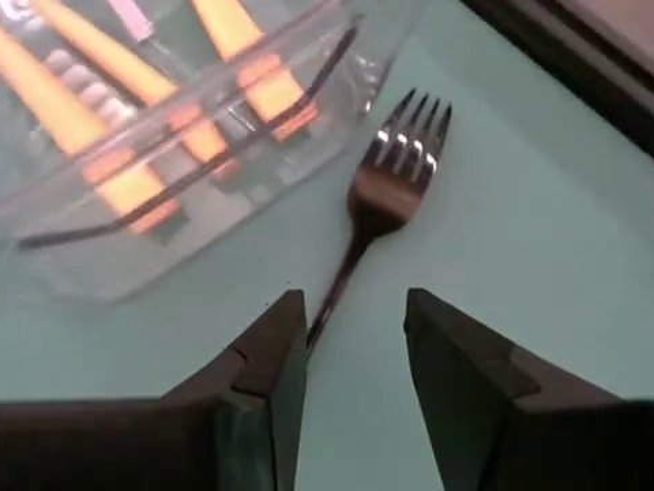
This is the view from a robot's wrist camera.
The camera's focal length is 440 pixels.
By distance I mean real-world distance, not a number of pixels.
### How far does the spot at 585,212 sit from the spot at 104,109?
About 19.3 cm.

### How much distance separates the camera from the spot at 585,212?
Close to 17.9 cm.

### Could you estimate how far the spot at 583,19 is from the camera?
I'd say 18.9 cm.

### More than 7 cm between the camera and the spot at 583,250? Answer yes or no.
yes

